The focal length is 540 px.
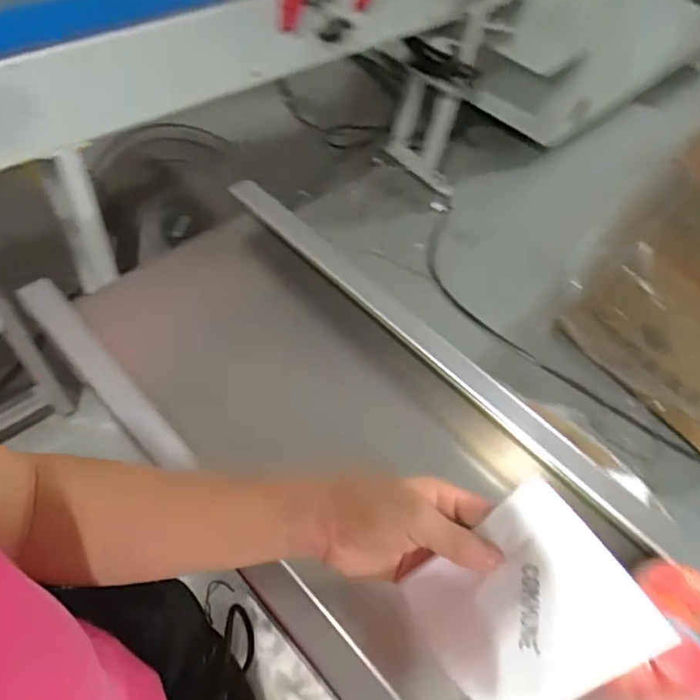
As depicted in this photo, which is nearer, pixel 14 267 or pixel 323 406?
pixel 323 406

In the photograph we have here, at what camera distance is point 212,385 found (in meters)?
0.80

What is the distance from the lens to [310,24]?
1298 millimetres

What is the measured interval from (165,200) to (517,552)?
4.985ft

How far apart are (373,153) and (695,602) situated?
7.022ft

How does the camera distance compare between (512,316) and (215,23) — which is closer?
(215,23)

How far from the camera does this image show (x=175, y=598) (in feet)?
1.32

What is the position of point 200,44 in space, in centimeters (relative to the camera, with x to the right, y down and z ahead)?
(-30.5, -61.8, 109.7)

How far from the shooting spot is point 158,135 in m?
1.46

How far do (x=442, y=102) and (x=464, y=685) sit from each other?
6.264ft

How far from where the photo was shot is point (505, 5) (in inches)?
68.77

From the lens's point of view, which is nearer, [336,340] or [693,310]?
[336,340]

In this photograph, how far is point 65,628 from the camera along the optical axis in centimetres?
22.8

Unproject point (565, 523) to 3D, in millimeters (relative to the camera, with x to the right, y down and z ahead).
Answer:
(125, 102, 321)

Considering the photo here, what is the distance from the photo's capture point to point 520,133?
98.19 inches

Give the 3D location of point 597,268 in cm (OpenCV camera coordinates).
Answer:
(66.2, -21.7, 150.7)

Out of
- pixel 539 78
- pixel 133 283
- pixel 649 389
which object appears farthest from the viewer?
pixel 539 78

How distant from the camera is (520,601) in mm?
318

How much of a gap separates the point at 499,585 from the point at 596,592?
53mm

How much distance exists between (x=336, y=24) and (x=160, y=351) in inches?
38.74

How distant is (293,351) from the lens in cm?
77.5

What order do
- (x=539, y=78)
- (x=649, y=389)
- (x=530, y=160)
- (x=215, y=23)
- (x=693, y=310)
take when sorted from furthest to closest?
1. (x=530, y=160)
2. (x=539, y=78)
3. (x=649, y=389)
4. (x=693, y=310)
5. (x=215, y=23)

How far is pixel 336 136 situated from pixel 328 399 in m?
1.79
